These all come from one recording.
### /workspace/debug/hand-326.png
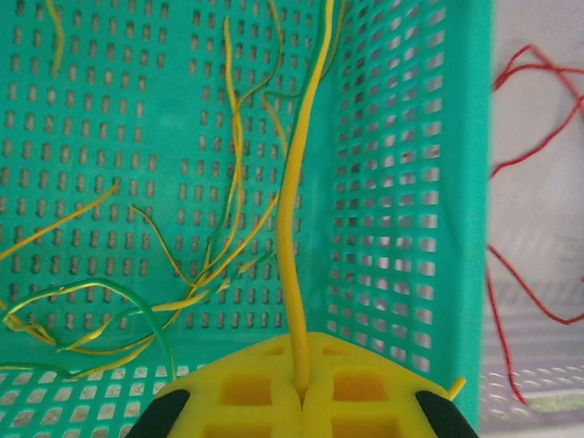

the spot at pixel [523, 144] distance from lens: 0.286 m
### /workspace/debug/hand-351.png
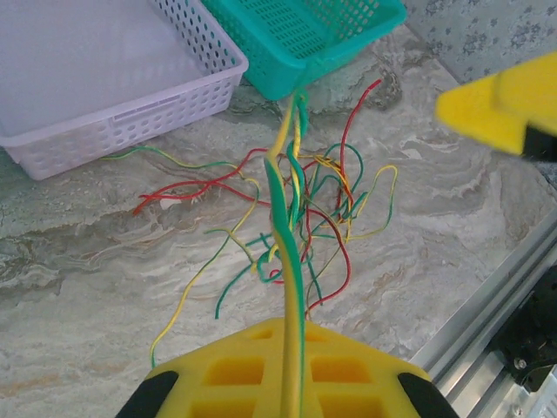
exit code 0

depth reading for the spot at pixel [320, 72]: 0.510 m
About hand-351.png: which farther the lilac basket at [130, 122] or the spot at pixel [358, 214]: The spot at pixel [358, 214]
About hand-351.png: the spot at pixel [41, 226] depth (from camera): 0.323 m
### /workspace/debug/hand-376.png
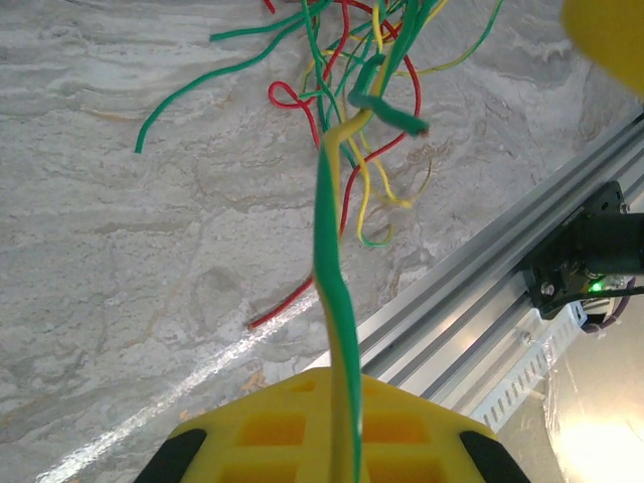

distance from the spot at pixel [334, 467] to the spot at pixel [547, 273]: 0.389 m
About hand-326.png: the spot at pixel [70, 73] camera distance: 0.195 m
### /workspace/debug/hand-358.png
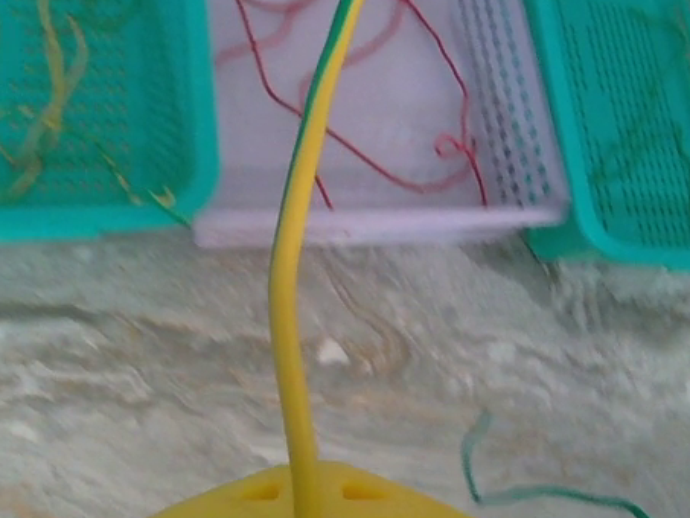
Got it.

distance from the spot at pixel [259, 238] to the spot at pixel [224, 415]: 0.118 m
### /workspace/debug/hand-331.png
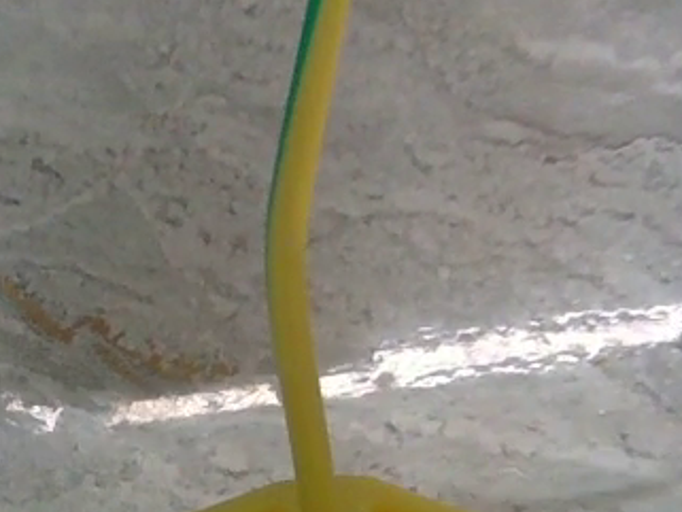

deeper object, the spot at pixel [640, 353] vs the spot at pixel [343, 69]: The spot at pixel [640, 353]
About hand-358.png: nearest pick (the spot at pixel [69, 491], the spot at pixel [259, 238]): The spot at pixel [69, 491]
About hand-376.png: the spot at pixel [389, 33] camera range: 0.279 m
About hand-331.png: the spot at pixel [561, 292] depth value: 0.118 m
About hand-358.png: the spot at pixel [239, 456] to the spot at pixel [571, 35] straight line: 0.480 m
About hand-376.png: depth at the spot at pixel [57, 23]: 0.187 m
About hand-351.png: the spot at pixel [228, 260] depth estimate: 0.364 m
